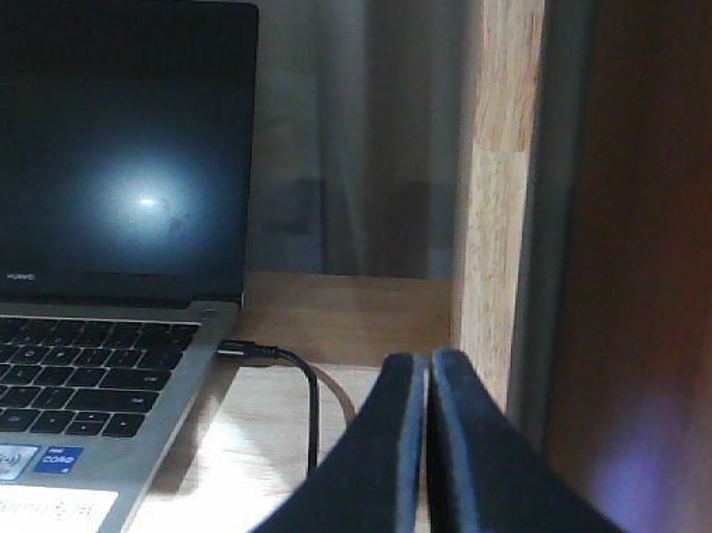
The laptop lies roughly 44.4 centimetres from the fingertips.
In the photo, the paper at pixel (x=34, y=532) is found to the left of the gripper.
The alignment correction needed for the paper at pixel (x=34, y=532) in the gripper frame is 17.3 centimetres left and 17.1 centimetres down.
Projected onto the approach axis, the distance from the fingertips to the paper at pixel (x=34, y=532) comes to 14.7 centimetres.
